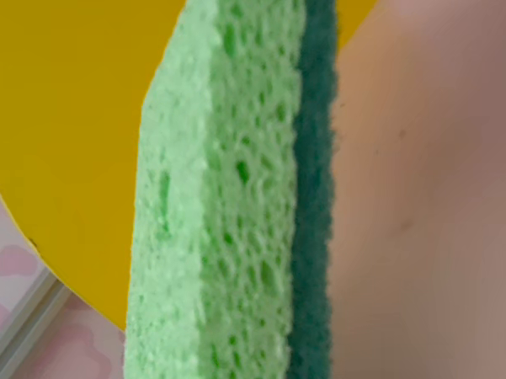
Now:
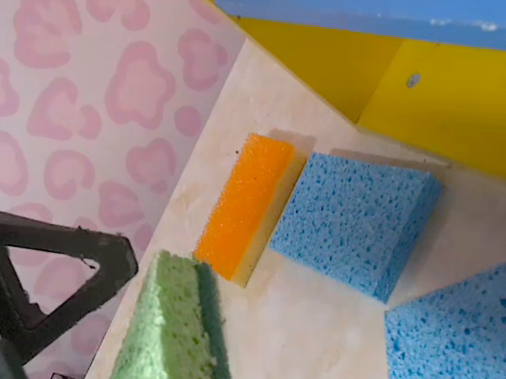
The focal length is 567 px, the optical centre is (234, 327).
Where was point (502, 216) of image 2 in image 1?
out of view
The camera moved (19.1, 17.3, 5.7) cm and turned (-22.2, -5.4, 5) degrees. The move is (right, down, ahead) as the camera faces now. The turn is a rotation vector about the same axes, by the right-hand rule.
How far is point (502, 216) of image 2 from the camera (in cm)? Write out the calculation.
In image 1: out of view, so can't triangulate
Depth by eye ≈ 30.4 cm
